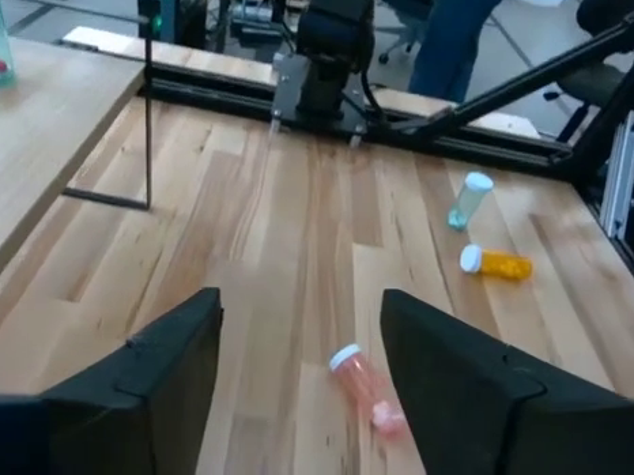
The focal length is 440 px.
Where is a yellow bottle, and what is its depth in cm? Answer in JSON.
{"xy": [482, 261], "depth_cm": 42.4}
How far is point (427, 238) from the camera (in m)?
0.46
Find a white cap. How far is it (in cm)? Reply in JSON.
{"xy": [353, 347], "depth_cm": 32.3}
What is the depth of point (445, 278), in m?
0.42
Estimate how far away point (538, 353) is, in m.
0.38
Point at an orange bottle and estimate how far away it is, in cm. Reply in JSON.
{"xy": [365, 381], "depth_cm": 33.1}
